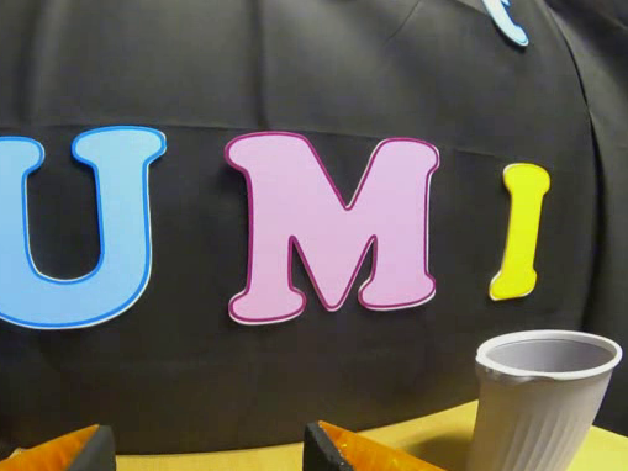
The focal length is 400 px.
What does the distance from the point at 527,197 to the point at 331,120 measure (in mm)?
437

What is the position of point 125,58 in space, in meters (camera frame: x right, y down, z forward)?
(-0.242, -0.288, 0.453)

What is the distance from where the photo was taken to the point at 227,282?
1.656ft

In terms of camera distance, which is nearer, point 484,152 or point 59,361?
point 59,361

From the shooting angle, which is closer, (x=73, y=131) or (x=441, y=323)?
(x=73, y=131)

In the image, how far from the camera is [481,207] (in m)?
0.651

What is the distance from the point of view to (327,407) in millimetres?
603

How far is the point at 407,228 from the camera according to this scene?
593 mm

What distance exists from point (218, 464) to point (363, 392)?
0.276 meters

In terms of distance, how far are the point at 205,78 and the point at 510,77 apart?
0.641m

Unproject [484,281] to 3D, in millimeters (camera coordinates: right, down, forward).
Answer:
(312, 87, 661)

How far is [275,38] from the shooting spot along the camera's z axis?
533 millimetres

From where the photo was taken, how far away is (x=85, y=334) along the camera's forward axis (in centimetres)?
44.1

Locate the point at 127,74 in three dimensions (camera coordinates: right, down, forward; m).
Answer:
(-0.237, -0.256, 0.454)

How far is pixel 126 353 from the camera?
467 mm

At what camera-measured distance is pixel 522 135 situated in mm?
705

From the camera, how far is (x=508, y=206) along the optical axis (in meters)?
0.679

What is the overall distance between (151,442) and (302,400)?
0.855 ft

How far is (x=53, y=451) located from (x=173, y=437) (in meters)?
0.543

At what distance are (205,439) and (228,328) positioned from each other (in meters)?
0.241
